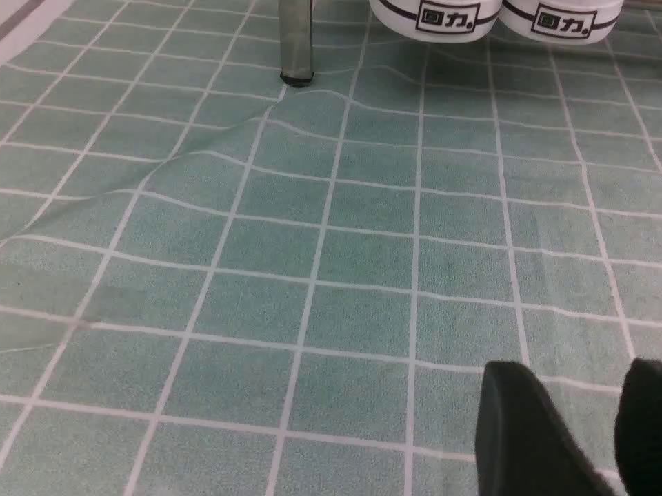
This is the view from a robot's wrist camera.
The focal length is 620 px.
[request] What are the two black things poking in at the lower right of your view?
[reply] They look like the fingers of my gripper.
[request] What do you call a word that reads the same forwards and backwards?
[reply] It's called a palindrome.
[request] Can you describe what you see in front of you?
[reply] I see a wrinkled green surface with a pale grid, a metal leg and two white rounded shapes with dark labels at the top, and black gripper fingers at the lower right.
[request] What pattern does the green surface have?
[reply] It has a grid of pale lines forming squares.
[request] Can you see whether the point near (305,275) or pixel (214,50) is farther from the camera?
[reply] pixel (214,50)
